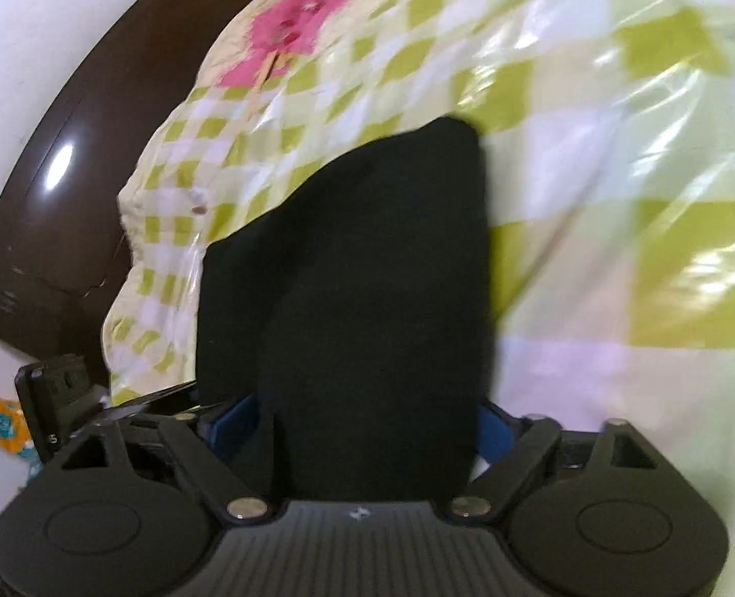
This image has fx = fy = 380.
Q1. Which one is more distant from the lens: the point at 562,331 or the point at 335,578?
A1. the point at 562,331

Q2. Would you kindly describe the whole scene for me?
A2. A dark gripper reaches in from the bottom of the view, with a black, fabric-like item between its jaws. Beneath it is a glossy, dark brown table with a curved edge, partly covered by a shiny yellow-green and white checked cover with a pink patch near the top. A pale surface and a bit of something orange and blue can be seen at the left edge.

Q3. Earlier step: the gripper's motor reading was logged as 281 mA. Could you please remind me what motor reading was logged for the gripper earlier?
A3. The logged motor reading was 281 mA.

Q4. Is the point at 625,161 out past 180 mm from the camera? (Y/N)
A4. N

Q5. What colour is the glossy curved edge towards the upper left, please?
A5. It is dark brown.

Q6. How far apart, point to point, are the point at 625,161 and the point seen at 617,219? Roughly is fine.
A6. 26 mm

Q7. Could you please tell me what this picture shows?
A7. A black, fabric-like item sits between the jaws of a gripper, above a table with a shiny checked cover.

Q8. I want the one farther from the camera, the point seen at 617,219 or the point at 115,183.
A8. the point at 115,183

